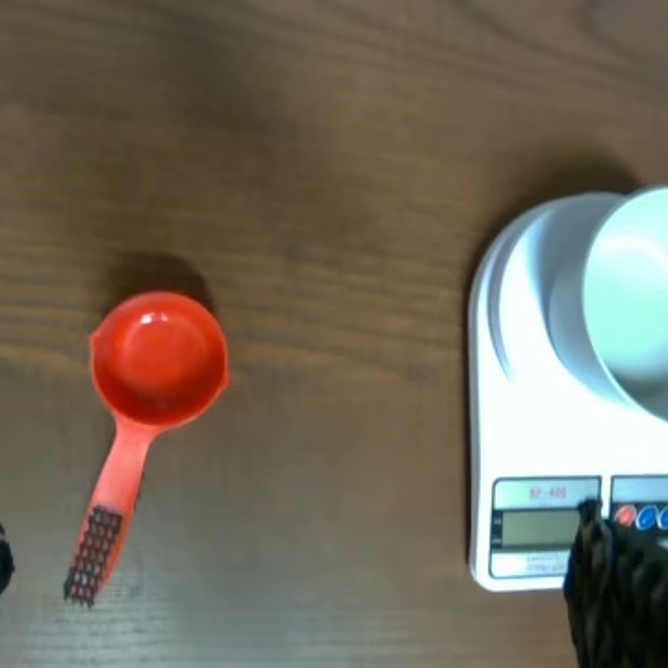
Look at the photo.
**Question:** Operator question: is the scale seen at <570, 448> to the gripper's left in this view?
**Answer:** No

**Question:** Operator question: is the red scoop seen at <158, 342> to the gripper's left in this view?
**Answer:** Yes

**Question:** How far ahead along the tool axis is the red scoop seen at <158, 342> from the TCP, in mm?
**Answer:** Roughly 202 millimetres

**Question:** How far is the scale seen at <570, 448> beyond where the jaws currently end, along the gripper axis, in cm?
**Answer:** Roughly 20 centimetres

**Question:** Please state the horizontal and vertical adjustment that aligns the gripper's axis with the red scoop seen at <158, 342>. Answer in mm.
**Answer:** 68 millimetres to the left and 66 millimetres down

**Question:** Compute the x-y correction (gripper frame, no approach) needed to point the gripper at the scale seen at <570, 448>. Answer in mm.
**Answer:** 154 millimetres to the right and 131 millimetres down

